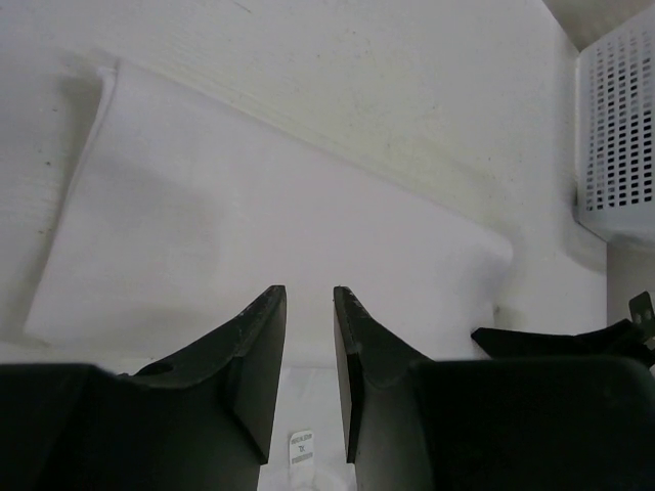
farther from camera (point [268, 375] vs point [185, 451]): point [268, 375]
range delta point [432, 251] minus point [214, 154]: 0.13 m
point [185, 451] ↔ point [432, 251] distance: 0.31 m
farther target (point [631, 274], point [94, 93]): point [631, 274]
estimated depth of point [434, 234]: 0.35 m
